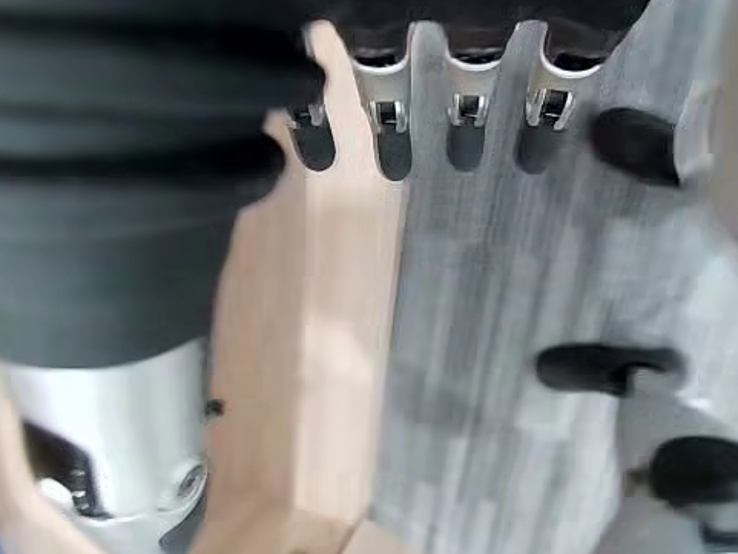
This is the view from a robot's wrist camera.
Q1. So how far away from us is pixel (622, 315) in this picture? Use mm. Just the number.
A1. 581

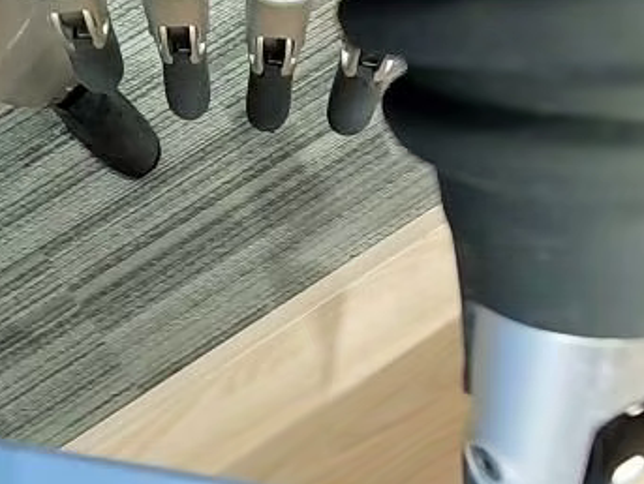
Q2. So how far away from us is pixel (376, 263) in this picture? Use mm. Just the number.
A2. 616

